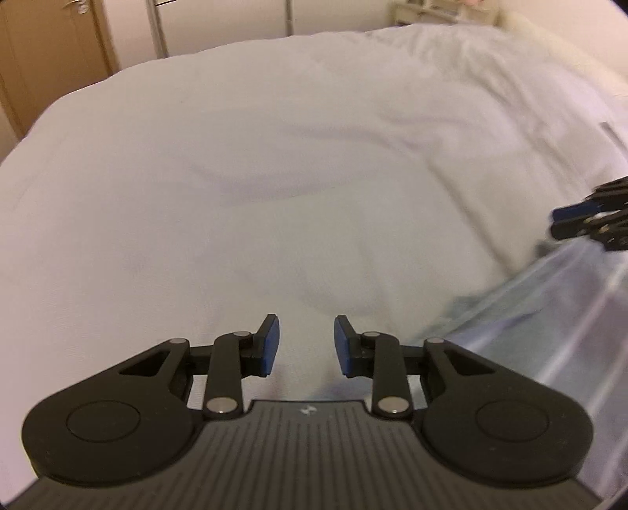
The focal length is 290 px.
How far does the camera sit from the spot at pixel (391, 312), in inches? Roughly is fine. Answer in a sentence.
The distance from the camera to the spot at pixel (391, 312) is 9in.
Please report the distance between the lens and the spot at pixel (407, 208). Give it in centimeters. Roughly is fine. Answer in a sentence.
The spot at pixel (407, 208) appears at a camera distance of 29cm.
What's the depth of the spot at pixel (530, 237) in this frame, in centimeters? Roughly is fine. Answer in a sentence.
The distance from the camera to the spot at pixel (530, 237) is 27cm.
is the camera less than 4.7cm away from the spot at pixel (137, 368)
no
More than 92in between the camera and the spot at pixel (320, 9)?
no
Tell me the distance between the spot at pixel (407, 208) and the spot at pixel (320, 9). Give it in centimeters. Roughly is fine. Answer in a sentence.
From the spot at pixel (407, 208) to the spot at pixel (320, 9) it is 168cm.
